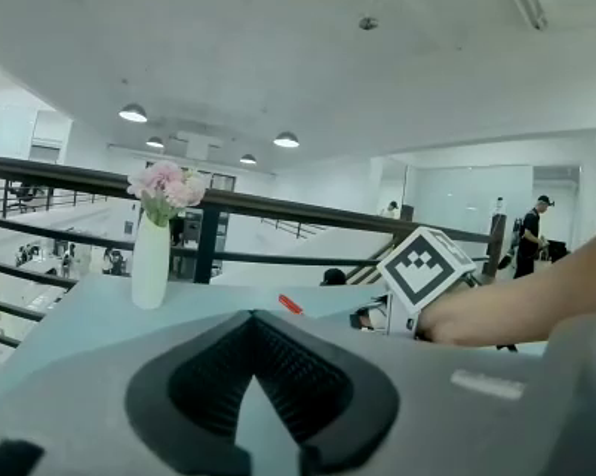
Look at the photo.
### Looking at this photo, what's the depth of point (151,73)?
About 3.34 m.

### Distance, point (266,181) to point (346,235)?
About 6.22 m.

### depth from camera for point (163,286)
About 0.43 m.

### What distance is point (346,235) from the camera at?
About 3.20 m.

### depth from camera for point (374,194)
About 4.90 m.

### Checking: how far is point (414,193) from my camera right now?
About 5.53 m.

### Point (163,286) and point (374,194): distance?
About 4.99 m.

